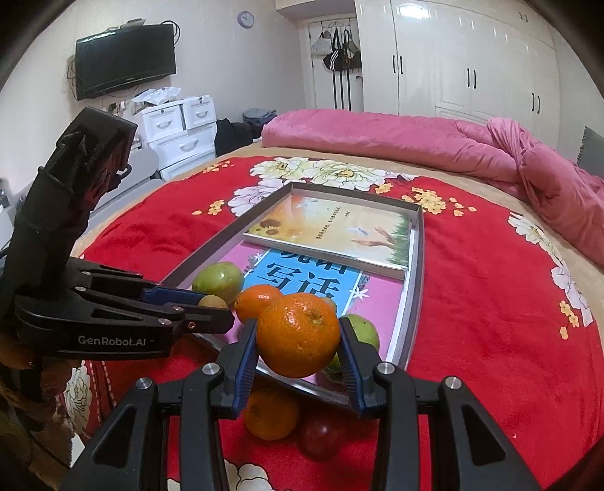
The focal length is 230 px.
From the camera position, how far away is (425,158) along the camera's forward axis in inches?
21.83

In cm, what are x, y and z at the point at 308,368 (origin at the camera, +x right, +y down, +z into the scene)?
(0.4, 4.4, 9.2)

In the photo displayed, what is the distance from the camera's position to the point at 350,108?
8.714 feet

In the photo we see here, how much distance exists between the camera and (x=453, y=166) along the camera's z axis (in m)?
0.526

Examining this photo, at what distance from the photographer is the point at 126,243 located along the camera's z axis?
0.321 metres

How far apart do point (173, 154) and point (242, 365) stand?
1.517m

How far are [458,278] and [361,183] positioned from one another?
0.278 meters

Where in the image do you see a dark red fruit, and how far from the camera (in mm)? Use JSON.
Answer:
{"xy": [321, 434], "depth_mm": 113}

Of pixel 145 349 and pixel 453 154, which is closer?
pixel 145 349

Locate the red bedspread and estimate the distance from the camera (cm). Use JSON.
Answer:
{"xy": [491, 302], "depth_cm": 18.5}

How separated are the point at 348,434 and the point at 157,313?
141 millimetres

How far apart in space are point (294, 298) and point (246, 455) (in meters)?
0.122

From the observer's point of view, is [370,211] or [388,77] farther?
[388,77]

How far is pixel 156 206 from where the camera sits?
0.408m

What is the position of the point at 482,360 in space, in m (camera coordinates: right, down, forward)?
(0.163, 0.086, 0.145)

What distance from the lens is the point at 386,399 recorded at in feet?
0.205

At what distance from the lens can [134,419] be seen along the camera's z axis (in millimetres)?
46

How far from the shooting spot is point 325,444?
10.9cm

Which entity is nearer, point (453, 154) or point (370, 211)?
point (370, 211)
